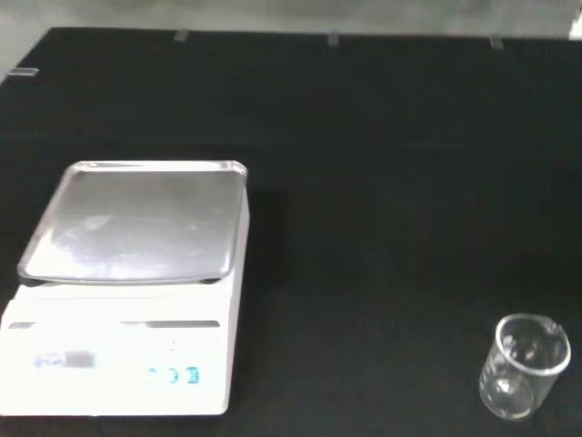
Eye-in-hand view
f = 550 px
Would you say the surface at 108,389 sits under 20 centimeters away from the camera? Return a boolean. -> False
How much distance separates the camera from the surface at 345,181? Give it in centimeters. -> 66.4 centimeters
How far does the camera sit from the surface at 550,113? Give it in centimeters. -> 76.6 centimeters
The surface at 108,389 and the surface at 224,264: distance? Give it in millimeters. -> 134 millimeters
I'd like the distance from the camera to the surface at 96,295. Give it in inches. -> 18.3 inches
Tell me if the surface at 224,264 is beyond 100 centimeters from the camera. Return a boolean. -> False
